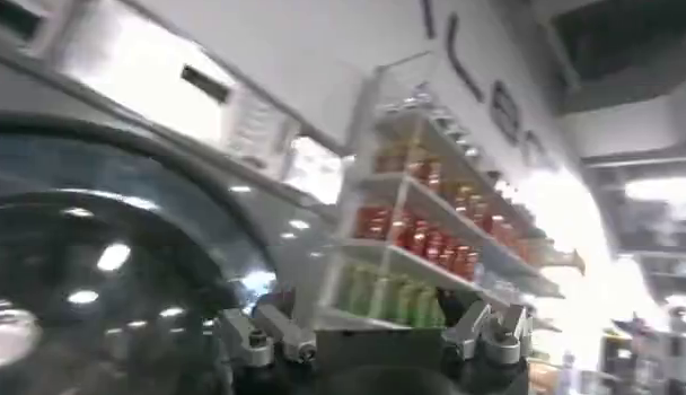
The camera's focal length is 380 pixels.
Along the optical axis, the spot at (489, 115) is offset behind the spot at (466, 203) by 0.99m.
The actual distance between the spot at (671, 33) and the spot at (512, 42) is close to 2.06m.
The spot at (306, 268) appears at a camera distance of 0.60m.
